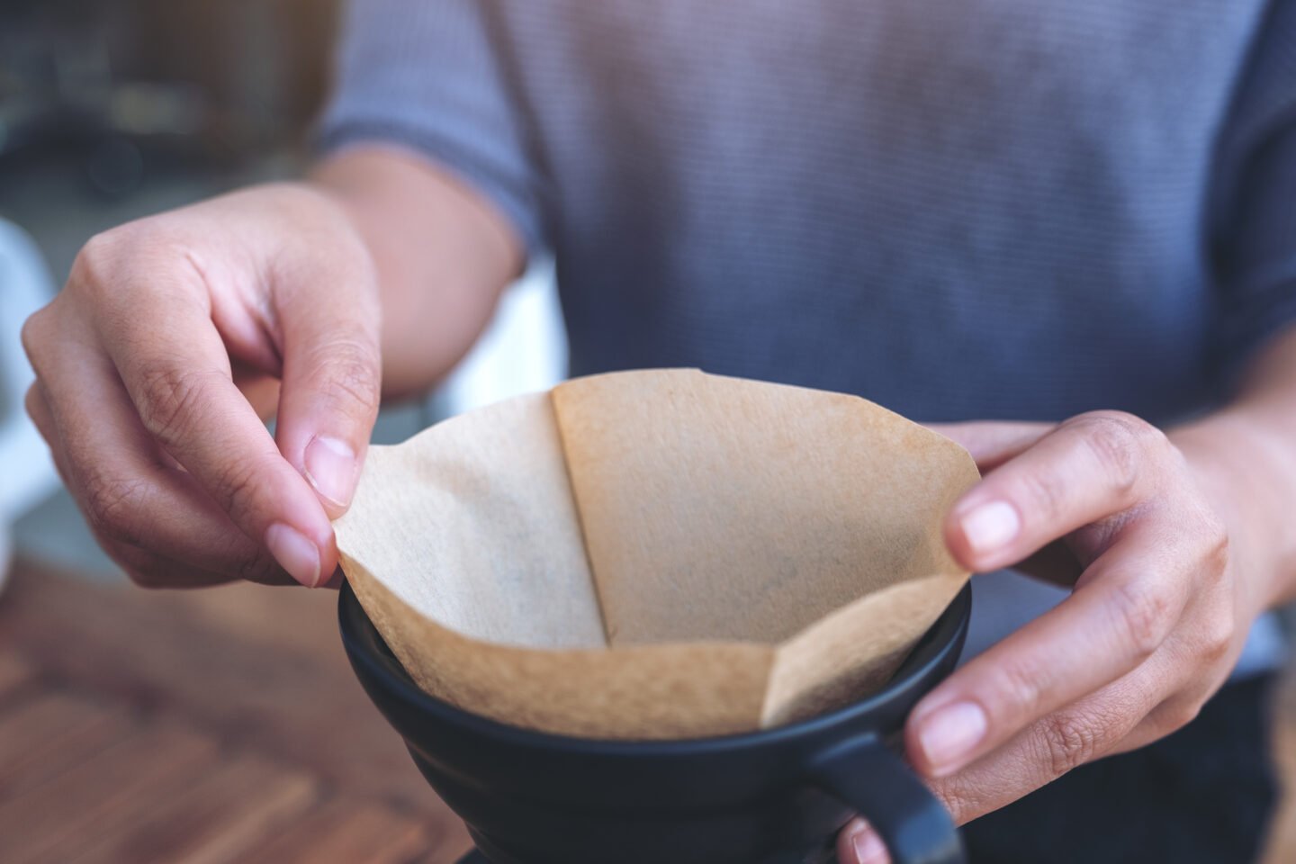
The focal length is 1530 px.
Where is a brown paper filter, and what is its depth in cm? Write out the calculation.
Location: (659, 551)
Edge pixels: (342, 566), (939, 540)
Span in the image = sqrt((939 - 342)^2 + (566 - 540)^2) = 598 px
Real span ≈ 11.5 cm
Depth = focal length * real span / span in the image = 1530 * 11.5 / 598 = 29.4 cm
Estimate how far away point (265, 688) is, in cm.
40.4
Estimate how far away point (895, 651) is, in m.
0.247
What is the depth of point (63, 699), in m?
0.398
